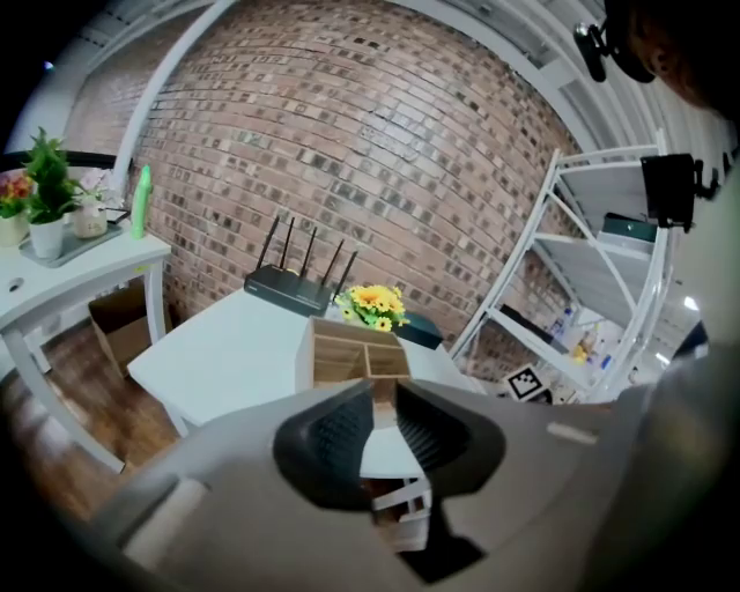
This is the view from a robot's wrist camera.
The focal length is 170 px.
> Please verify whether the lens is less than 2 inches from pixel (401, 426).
No.
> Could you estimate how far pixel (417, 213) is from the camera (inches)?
24.9
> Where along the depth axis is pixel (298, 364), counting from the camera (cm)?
28.3
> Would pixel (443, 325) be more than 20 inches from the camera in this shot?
Yes.
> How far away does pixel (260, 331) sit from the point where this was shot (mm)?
340
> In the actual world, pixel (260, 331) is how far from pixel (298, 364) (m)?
0.136
